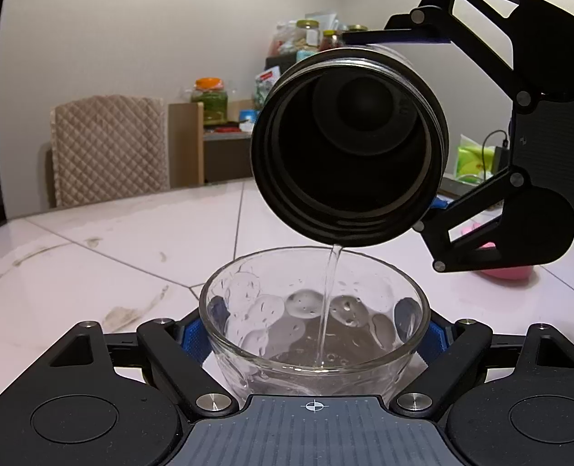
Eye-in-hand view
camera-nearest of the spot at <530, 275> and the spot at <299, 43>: The spot at <530, 275>
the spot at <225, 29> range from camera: 119.5 centimetres
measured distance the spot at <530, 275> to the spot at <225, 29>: 135.9 centimetres
